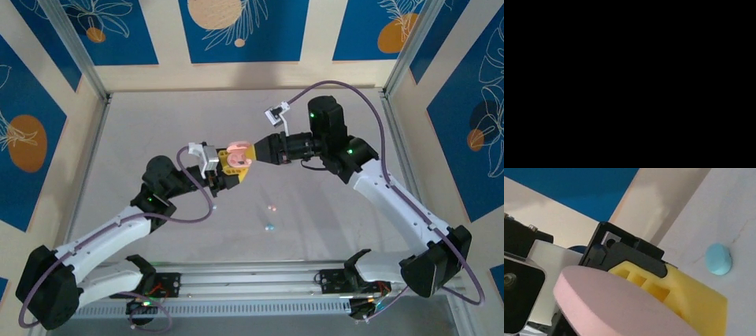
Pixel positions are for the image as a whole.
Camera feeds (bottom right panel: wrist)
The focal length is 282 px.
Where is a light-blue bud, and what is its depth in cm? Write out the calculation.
Location: (717, 259)
Edge pixels: (718, 243), (718, 275)
Size in the image = 275 − 243 = 32 px
Real size ≈ 5.9 cm
Distance = focal length × real size ÷ size in the image = 282 × 5.9 ÷ 32 = 52.0 cm
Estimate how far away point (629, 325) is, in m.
0.072
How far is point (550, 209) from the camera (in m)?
0.675
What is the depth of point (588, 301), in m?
0.076
